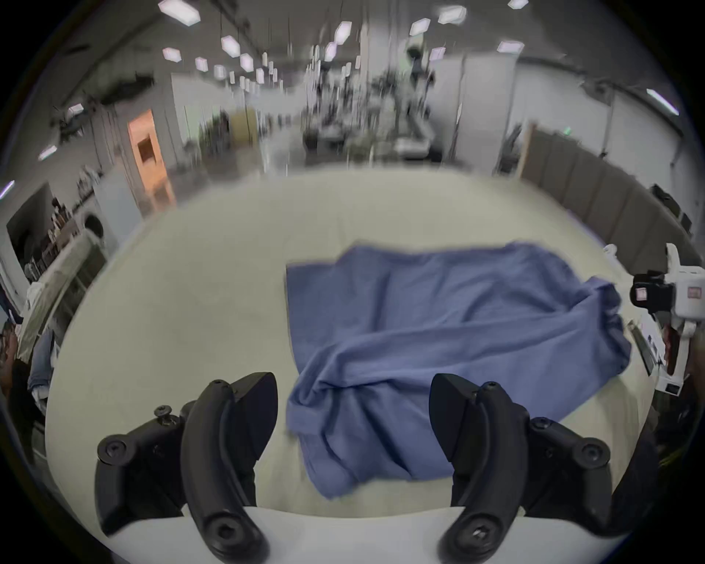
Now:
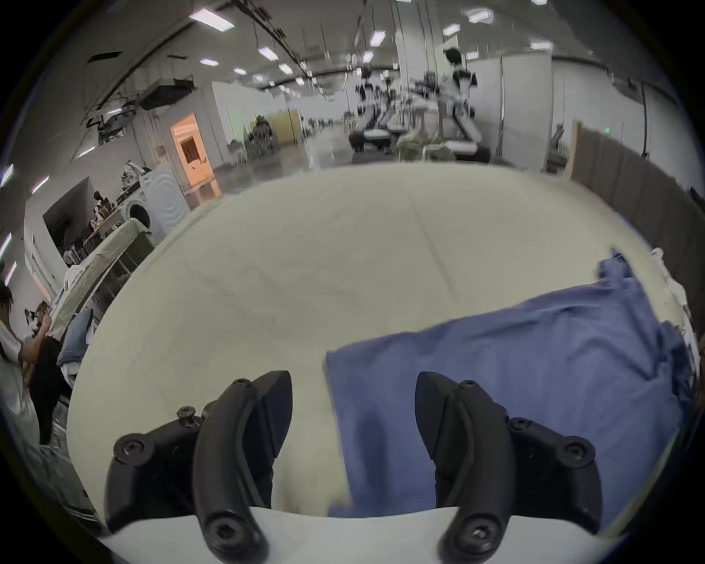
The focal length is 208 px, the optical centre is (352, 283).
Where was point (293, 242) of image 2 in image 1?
[221, 257]
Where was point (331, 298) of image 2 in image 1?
[242, 307]
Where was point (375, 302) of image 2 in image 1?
[274, 309]
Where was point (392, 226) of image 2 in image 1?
[305, 237]
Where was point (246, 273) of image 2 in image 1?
[183, 286]
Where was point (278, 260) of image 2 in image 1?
[207, 274]
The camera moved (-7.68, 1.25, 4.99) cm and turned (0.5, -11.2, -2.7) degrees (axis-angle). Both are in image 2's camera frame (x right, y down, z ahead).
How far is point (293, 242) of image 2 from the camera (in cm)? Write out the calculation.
In image 1: (221, 257)
Lens distortion: too large to triangulate
Depth ~ 34.2 cm
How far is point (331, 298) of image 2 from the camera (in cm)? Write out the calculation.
In image 1: (242, 307)
Lens distortion: too large to triangulate
Depth ~ 24.2 cm
